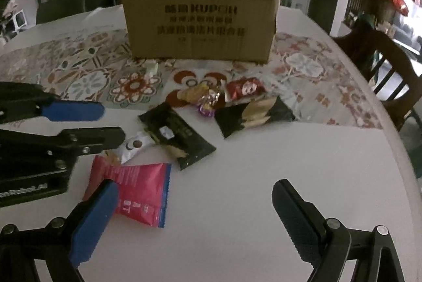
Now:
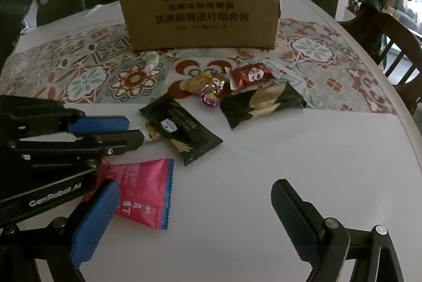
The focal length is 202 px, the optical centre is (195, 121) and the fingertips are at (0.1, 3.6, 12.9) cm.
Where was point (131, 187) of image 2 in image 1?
[132, 188]
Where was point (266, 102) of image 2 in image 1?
[258, 115]
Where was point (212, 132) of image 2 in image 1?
[206, 141]
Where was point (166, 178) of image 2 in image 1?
[163, 181]
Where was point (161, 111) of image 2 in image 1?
[160, 119]
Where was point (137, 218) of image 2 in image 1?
[136, 216]
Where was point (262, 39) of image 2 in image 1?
[257, 54]
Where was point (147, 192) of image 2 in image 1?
[146, 193]
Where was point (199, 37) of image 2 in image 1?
[198, 48]
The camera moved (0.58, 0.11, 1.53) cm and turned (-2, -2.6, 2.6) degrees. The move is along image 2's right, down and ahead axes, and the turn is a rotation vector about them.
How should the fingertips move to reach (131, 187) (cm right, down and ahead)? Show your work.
Match in image 1: (132, 188)
Lens distortion: small
Corrected for the turn = (132, 188) rotated by (2, 2.6, -2.6) degrees = (145, 182)
Disparity in x = 145 − 131 = 14 px
Pixels from centre = 145 − 195 = -50 px
Depth = (focal length × move right − pixels from centre × move ahead) / disparity = (202 × 0.58 − (-50) × 1.53) / 14 = (117.16 − (-76.5)) / 14 = 193.66 / 14 = 13.8 cm
Right of the camera ≈ -4.7 cm
Down from the camera ≈ 4.9 cm
From the fingertips = (right, down, depth) − fingertips = (-4.7, 4.9, 13.8) − (0.1, 3.6, 12.9) = (-4.8, 1.3, 0.9) cm
Would the fingertips close on that exact spot? maybe
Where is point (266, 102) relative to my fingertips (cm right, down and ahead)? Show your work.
Match in image 1: (258, 115)
Lens distortion: small
Corrected for the turn = (258, 115) rotated by (2, 2.6, -2.6) degrees = (268, 105)
Disparity in y = 105 − 102 = 3 px, too small to triangulate
Depth by eye ≈ 19.3 cm
Right of the camera ≈ 7.1 cm
Down from the camera ≈ -1.9 cm
From the fingertips = (right, down, depth) − fingertips = (7.1, -1.9, 19.3) − (0.1, 3.6, 12.9) = (7.0, -5.5, 6.4) cm
Would the fingertips close on that exact spot? no
